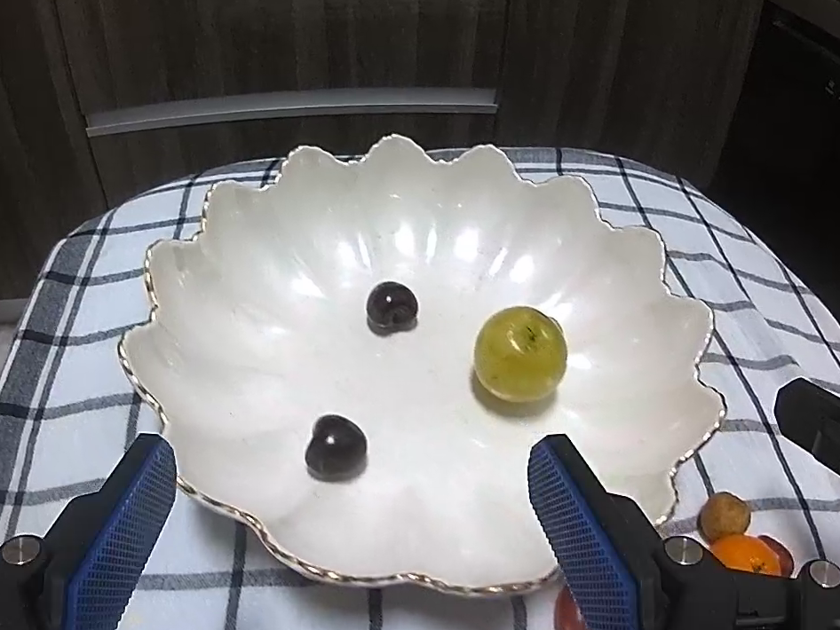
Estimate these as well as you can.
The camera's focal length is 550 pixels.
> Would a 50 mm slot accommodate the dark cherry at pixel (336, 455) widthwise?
yep
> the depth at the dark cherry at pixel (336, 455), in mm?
It's 235 mm away.
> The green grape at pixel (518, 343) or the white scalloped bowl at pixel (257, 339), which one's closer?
The green grape is closer to the camera.
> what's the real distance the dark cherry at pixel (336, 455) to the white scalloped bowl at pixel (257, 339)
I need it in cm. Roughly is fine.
About 9 cm, straight-line.
